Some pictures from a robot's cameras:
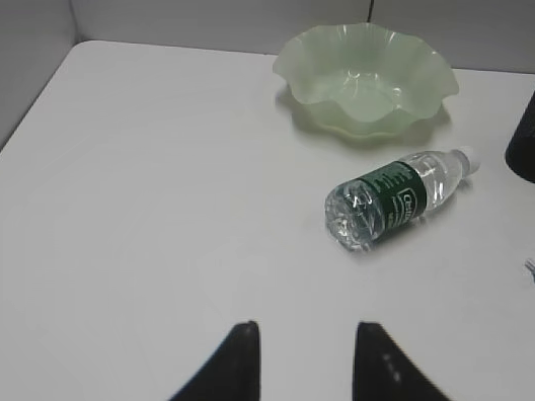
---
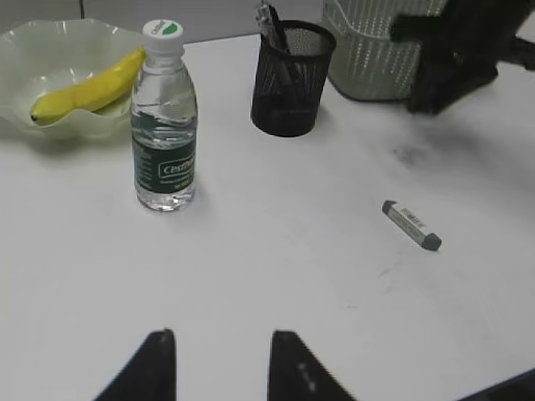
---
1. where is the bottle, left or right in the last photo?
left
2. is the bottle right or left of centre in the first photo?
right
